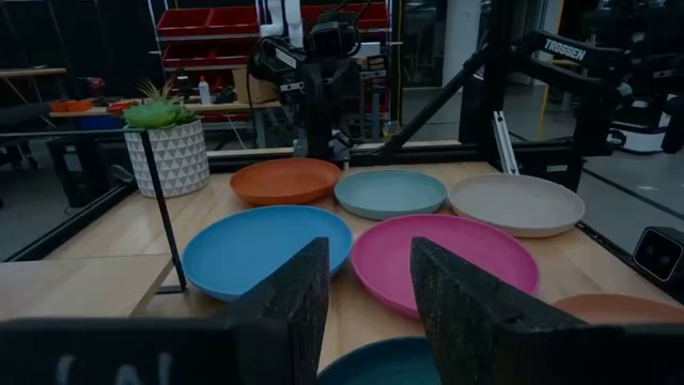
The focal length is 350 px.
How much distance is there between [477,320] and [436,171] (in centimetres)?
69.9

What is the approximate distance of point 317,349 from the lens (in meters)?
0.09

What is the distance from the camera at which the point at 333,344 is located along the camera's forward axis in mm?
311

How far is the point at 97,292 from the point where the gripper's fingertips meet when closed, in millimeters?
321

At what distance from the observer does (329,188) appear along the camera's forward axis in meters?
0.61

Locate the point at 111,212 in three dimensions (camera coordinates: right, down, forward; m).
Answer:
(-0.400, 0.028, 0.590)

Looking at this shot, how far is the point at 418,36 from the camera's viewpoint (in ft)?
15.87

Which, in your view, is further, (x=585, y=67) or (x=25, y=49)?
(x=25, y=49)

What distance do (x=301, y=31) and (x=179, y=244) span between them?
8.812 ft

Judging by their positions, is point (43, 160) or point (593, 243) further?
point (43, 160)

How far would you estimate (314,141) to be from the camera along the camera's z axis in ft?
2.42

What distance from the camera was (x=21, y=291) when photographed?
31.9 cm

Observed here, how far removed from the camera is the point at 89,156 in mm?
2918

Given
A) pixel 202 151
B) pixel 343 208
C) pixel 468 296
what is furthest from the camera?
pixel 202 151

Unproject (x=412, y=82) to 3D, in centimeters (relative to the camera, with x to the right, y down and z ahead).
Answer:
(99.5, -166.1, 508.0)

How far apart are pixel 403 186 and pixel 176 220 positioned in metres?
0.40

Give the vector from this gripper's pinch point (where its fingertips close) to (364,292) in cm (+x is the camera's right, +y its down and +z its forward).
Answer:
(1.2, 8.6, 26.8)

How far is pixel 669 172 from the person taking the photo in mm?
2867

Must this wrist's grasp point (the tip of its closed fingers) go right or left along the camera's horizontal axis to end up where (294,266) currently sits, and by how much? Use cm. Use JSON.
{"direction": "left", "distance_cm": 2.2}

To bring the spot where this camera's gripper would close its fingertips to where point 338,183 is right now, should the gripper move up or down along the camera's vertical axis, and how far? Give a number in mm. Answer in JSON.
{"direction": "up", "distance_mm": 41}

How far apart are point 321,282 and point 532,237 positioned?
18.36 inches

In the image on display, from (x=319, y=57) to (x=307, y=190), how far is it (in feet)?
0.76

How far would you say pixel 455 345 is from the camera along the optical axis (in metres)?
0.07

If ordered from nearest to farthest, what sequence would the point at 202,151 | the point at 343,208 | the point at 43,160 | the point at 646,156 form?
the point at 343,208 → the point at 202,151 → the point at 646,156 → the point at 43,160

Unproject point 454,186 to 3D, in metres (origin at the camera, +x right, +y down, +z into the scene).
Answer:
(0.194, -0.016, 0.609)

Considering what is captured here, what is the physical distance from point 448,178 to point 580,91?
34.0 cm
